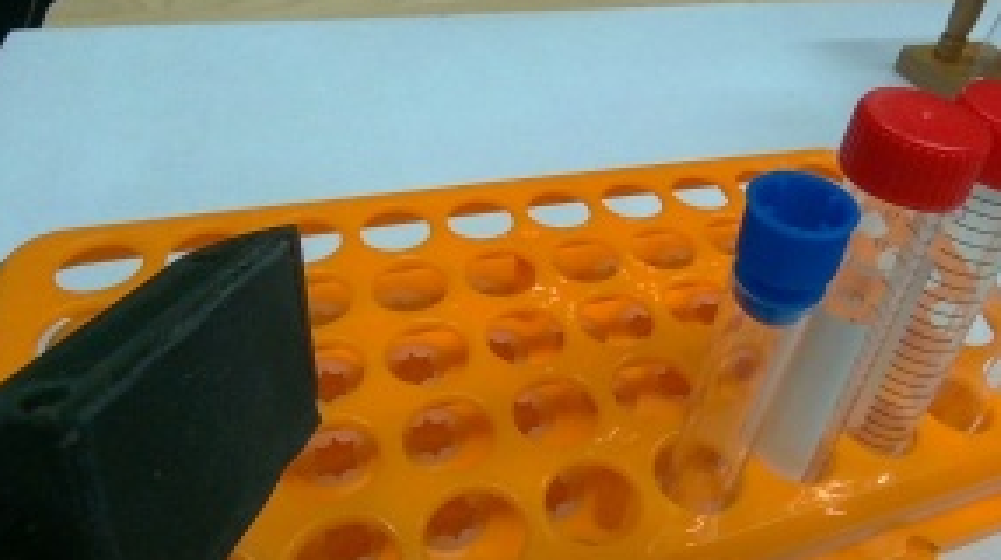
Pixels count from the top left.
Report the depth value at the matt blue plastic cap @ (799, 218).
11.0cm

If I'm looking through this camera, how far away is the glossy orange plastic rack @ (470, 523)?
14.3cm

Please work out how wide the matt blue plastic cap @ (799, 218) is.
1.5cm

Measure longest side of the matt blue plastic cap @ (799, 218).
2.3cm

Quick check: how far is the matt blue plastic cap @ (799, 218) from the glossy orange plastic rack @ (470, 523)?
8.5cm

